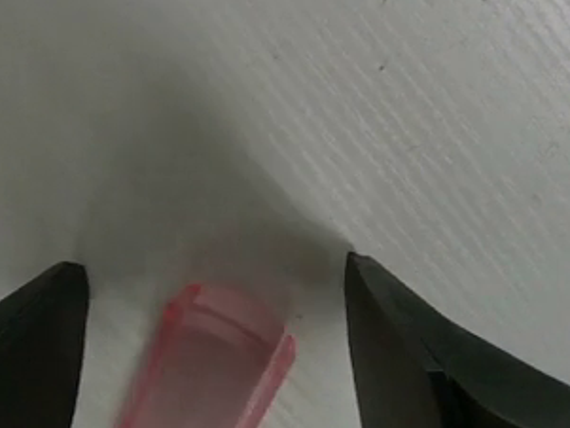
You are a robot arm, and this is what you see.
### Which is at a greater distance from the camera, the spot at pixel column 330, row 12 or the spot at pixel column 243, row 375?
The spot at pixel column 243, row 375 is deeper.

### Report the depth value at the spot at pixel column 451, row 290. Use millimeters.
Estimated at 153 millimetres.

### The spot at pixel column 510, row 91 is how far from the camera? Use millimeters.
Roughly 139 millimetres from the viewpoint.

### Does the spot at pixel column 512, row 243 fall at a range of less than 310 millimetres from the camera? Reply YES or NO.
YES

